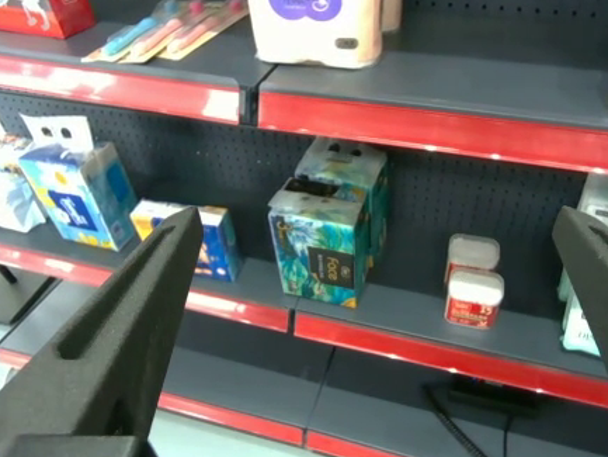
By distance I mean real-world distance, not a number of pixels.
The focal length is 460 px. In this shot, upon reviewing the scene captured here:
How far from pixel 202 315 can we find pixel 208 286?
1.289 feet

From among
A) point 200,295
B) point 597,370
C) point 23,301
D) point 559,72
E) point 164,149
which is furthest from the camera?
point 23,301

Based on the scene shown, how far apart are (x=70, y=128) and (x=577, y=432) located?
112.0 centimetres

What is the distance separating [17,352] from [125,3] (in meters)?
0.83

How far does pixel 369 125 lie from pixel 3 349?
1076 mm

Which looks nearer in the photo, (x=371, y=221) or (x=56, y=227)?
(x=371, y=221)

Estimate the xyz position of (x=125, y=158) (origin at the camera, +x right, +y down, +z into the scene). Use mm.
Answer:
(-387, -153, 1050)

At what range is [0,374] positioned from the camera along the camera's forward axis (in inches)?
48.56

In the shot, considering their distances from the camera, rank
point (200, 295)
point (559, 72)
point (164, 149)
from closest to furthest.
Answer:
point (559, 72) < point (200, 295) < point (164, 149)

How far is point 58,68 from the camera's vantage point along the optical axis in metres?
0.60

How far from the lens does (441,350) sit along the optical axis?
687 millimetres

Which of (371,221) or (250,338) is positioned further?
(250,338)

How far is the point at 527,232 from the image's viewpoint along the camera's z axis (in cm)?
81.1

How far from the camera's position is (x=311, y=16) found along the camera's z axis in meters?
0.52

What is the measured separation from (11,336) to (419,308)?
3.233 feet

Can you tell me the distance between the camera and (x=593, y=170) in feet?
1.38

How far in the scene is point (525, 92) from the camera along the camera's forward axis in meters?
0.47

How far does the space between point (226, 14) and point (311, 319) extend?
47.4 cm

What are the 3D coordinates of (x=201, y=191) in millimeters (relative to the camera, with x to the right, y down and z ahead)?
(-214, -76, 1001)

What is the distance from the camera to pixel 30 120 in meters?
0.84

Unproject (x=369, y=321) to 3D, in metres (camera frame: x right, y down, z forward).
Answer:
(0.108, 0.150, 0.731)

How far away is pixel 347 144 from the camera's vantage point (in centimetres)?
78.3

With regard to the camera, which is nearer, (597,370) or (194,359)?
(597,370)
